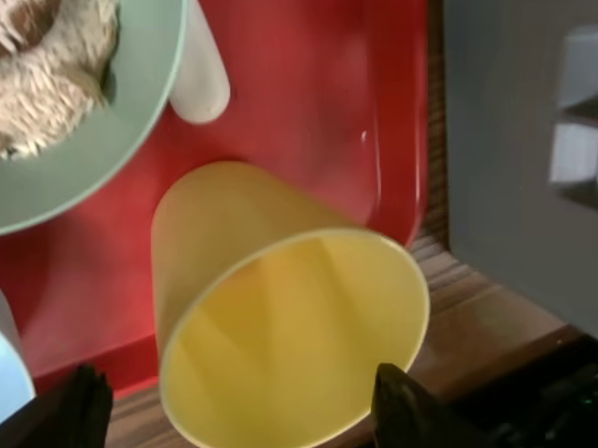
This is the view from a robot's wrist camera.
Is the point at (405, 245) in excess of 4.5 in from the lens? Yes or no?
Yes.

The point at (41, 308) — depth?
7.0 in.

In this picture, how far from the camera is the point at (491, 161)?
The point at (491, 161) sits about 8.3 in away.

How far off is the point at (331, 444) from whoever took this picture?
Estimated at 11.7 in.

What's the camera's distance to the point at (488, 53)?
Somewhere near 7.5 in.

